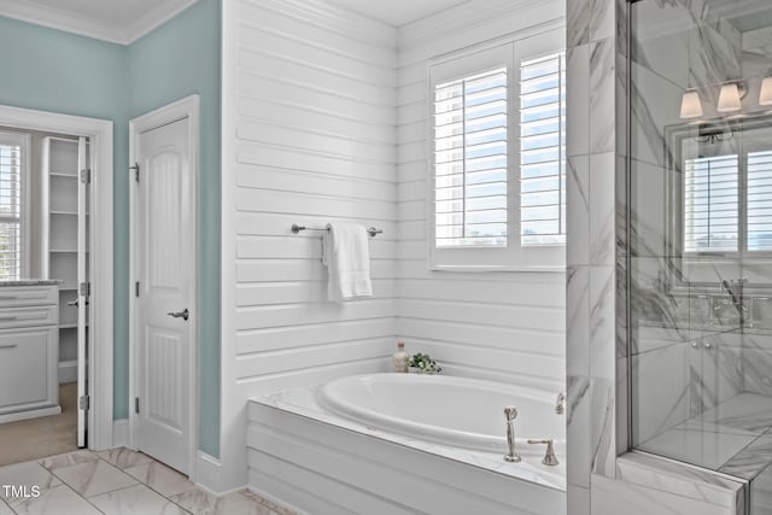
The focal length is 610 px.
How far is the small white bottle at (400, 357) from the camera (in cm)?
371.1
